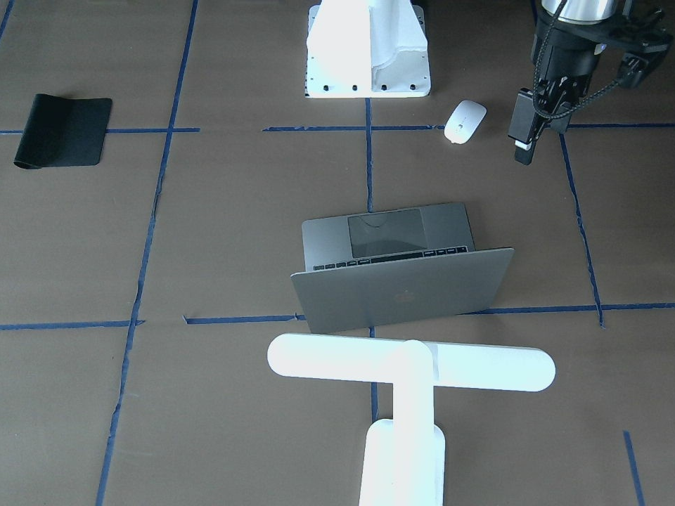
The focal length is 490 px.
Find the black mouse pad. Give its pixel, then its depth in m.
(59, 131), 0.959 m
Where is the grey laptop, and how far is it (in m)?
(372, 270), 0.652 m
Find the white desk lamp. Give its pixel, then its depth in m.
(403, 460), 0.422 m
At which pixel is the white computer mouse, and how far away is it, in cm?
(465, 119), 98.6 cm
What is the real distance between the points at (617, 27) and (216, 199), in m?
0.723
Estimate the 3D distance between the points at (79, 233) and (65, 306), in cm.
13.8
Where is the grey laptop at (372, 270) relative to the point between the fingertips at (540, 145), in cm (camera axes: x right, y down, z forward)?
-22.0, 16.2, 2.1
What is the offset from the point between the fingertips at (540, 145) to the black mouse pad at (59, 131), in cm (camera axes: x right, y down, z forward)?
-85.9, -10.3, 32.8
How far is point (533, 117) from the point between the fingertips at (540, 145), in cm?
10.7
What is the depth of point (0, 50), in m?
1.036
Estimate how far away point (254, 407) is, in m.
0.765
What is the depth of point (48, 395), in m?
0.760
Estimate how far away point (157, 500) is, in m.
0.707
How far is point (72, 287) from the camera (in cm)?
83.3
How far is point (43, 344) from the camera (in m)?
0.792
